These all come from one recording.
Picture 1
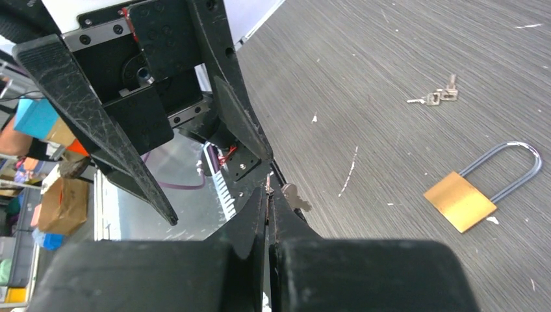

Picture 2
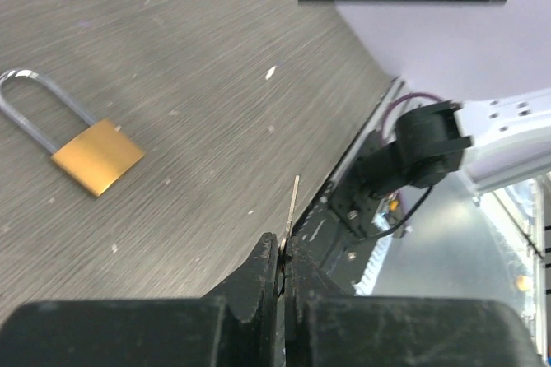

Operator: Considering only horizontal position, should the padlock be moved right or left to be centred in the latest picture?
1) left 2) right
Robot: 2
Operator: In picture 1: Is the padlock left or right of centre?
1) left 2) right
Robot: 2
